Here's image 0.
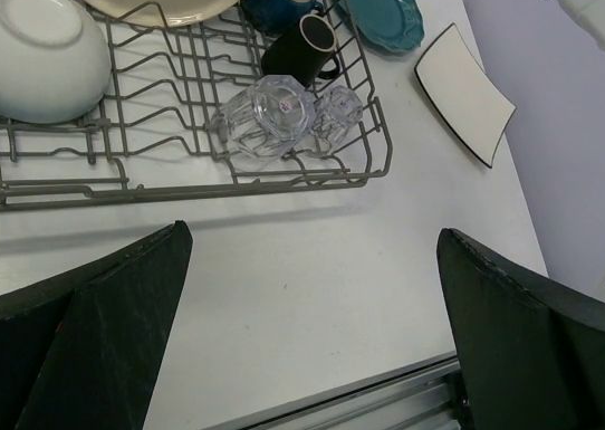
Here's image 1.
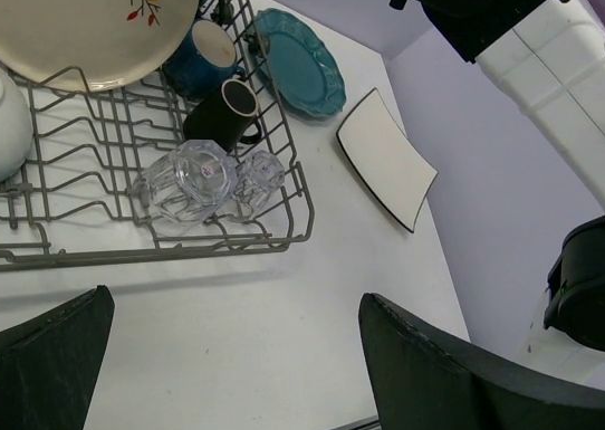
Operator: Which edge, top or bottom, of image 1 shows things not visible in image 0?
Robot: top
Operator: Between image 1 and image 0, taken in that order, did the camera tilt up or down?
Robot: down
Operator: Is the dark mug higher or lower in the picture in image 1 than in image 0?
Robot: lower
